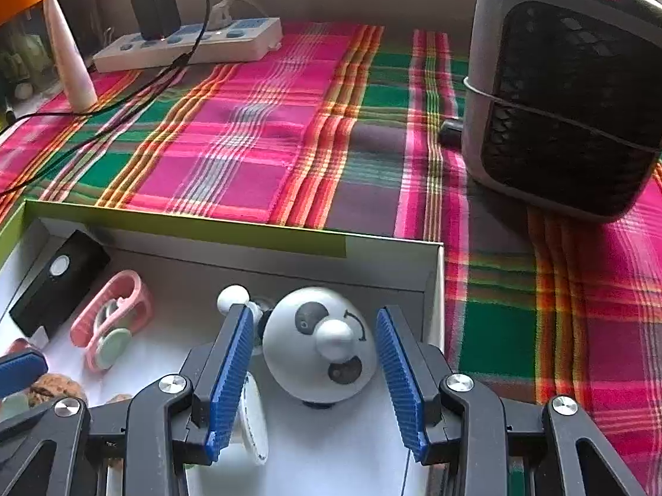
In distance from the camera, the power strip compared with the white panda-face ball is farther.
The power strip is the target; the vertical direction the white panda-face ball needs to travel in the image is up.
